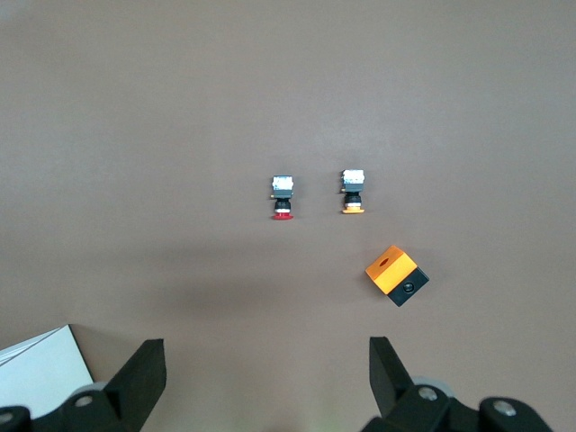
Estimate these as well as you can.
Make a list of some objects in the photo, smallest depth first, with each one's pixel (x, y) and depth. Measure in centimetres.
- orange and black block: [396, 274]; 58.2 cm
- small toy figure: [282, 185]; 61.5 cm
- small toy figure: [353, 179]; 61.6 cm

